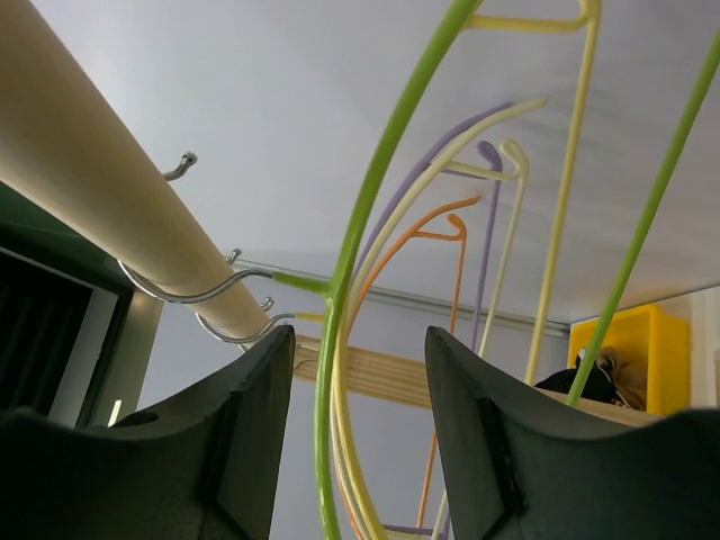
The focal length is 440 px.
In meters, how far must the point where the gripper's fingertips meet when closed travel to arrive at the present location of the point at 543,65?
0.26

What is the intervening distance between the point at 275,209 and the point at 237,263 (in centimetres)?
38.7

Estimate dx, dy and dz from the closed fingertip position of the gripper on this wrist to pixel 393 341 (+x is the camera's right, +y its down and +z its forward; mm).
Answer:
(68, 133, 866)

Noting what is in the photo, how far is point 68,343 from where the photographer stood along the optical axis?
2.15 m

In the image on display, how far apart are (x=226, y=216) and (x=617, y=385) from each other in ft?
2.26

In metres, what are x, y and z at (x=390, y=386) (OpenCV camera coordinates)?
(0.027, 0.115, 0.455)

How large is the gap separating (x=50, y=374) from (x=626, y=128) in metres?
2.50

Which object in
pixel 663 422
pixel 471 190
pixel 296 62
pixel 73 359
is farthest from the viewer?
pixel 73 359

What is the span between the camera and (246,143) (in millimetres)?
508

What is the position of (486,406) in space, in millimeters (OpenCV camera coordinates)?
(22, 24, 78)

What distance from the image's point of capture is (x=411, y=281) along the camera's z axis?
3.055 ft

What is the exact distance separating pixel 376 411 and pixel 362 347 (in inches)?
5.69

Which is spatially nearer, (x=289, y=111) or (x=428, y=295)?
(x=289, y=111)

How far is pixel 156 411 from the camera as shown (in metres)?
0.08

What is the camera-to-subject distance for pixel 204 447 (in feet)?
0.21

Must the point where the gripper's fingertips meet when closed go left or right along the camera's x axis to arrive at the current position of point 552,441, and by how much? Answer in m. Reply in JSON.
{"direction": "right", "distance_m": 0.022}

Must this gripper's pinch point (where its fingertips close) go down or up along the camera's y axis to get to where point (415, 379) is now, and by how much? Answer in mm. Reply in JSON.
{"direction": "down", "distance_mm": 89}

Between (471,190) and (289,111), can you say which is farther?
(471,190)

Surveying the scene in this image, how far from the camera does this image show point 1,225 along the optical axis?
65.89 inches

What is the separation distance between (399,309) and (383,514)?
17.40 inches

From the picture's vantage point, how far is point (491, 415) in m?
0.07

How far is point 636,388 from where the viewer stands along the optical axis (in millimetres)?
652

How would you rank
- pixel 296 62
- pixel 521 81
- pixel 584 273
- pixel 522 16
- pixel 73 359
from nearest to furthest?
pixel 522 16 < pixel 521 81 < pixel 296 62 < pixel 584 273 < pixel 73 359

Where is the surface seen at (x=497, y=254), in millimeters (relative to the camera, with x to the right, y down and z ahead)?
(201, -30, 664)

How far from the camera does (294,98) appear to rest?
1.344 feet

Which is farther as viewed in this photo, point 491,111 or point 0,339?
point 0,339
